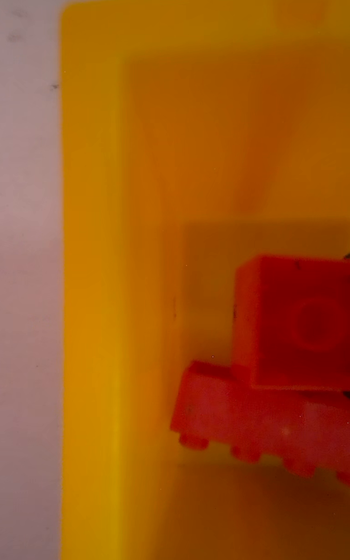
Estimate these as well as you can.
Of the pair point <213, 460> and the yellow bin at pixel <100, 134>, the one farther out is point <213, 460>.
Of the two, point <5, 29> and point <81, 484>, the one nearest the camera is point <81, 484>.
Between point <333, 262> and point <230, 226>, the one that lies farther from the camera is point <230, 226>.
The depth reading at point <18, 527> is 0.124 m.
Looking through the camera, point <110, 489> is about 0.048 m away.
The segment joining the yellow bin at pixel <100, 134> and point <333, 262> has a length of 0.051 m.
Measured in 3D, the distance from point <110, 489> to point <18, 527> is 0.122 m.
